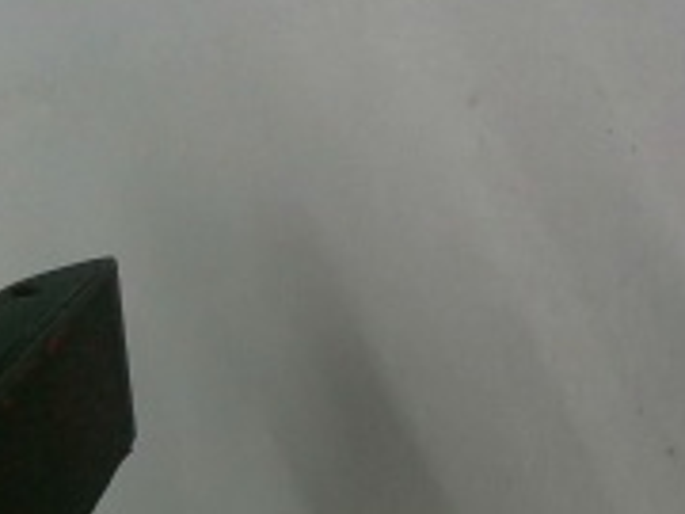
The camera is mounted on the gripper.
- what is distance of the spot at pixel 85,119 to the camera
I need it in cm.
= 14.5
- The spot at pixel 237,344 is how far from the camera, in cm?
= 13.9
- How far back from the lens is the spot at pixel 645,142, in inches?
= 5.1
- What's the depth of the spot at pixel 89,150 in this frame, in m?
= 0.145
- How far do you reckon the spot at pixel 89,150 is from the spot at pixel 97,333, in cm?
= 6.2
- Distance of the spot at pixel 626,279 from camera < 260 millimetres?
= Yes.
